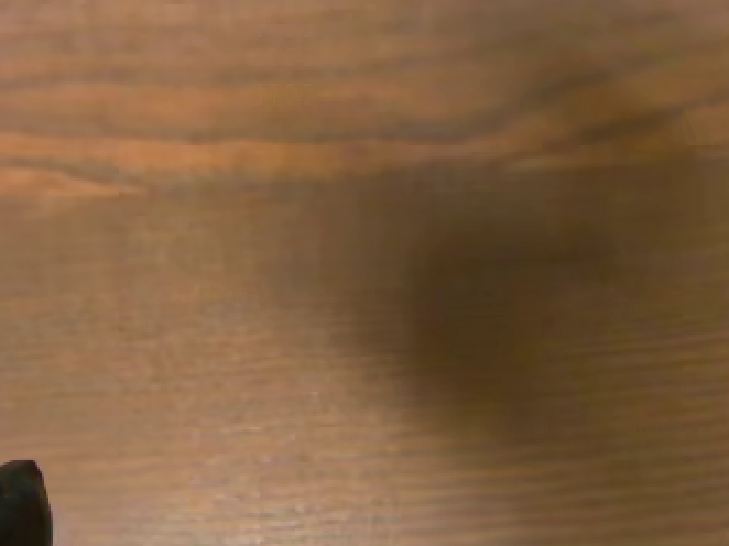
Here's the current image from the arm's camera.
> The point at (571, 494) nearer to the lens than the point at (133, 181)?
yes
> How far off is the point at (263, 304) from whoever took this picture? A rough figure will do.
262 mm or so.
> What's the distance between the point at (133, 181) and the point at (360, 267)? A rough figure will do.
It's about 95 mm.
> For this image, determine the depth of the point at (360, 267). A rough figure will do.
264 mm, roughly.
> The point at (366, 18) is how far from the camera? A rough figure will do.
296 mm from the camera.
